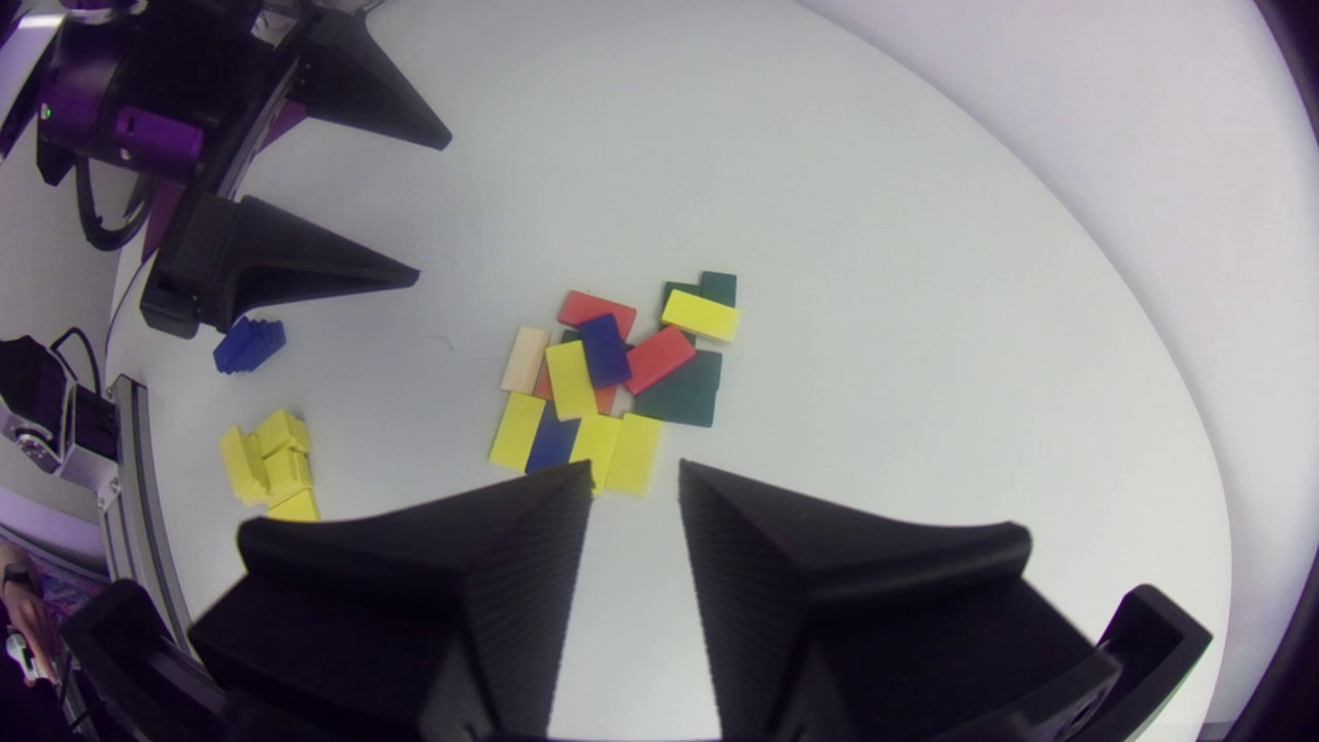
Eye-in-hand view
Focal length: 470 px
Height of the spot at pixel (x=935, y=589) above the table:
19 cm
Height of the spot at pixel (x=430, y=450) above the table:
0 cm
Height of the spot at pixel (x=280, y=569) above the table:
20 cm
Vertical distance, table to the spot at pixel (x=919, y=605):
19 cm
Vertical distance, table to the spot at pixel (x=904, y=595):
19 cm
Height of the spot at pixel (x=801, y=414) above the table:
0 cm
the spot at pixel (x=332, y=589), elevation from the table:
20 cm
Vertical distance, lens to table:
25 cm
